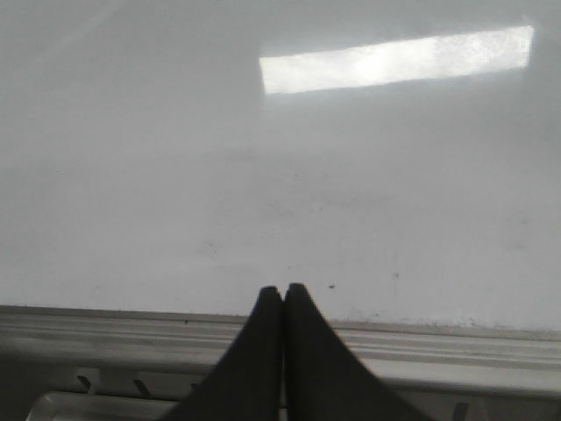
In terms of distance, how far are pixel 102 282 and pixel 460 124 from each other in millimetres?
156

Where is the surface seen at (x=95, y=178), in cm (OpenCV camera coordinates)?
(-7.9, -1.0, 18.1)

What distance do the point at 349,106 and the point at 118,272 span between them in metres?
0.116

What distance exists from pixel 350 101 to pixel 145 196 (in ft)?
0.303

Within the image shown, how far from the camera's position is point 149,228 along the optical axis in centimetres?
17.7

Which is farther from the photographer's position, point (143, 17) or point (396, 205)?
point (143, 17)

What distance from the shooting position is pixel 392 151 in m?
0.170

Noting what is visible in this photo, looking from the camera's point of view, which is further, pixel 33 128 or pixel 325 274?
pixel 33 128

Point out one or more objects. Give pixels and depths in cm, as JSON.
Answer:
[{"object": "rail", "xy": [106, 329], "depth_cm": 16.3}]

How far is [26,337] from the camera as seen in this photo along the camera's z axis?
0.541 ft

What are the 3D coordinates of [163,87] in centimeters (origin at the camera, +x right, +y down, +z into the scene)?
(-5.1, -4.8, 18.3)

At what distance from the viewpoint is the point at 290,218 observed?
0.170 m

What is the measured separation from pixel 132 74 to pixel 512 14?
0.158m

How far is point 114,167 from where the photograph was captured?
0.591 feet

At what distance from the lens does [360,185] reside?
0.169 meters

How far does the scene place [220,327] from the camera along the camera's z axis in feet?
0.516

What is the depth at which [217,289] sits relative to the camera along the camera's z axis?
167 millimetres
